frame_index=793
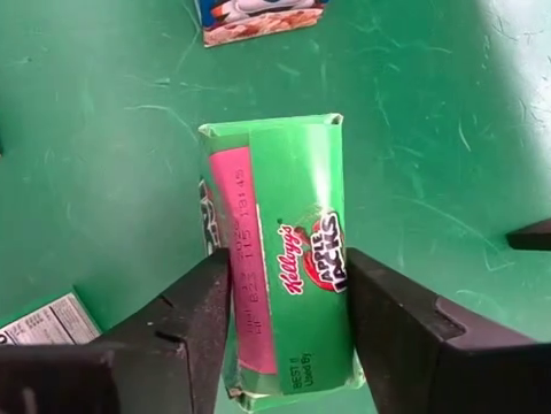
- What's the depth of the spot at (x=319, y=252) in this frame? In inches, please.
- Roughly 3.6 in.
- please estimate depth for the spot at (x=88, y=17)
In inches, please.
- Roughly 8.1 in.
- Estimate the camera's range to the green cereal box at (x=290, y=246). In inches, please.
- Roughly 3.5 in.
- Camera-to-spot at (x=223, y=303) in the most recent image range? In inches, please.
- Roughly 3.4 in.
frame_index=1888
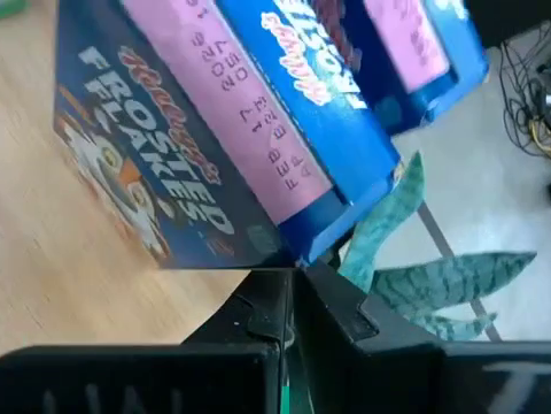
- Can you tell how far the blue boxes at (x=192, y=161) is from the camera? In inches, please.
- Roughly 3.2 in.
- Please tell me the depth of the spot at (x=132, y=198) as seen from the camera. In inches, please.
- Roughly 5.1 in.
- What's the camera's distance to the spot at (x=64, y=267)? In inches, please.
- Roughly 6.2 in.
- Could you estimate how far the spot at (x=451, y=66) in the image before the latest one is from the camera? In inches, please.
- Roughly 9.9 in.
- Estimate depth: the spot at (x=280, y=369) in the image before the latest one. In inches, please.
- Roughly 3.6 in.
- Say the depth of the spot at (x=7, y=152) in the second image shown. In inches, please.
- Roughly 6.0 in.
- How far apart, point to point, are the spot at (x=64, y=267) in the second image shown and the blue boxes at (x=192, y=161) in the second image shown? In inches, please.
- Roughly 4.3 in.
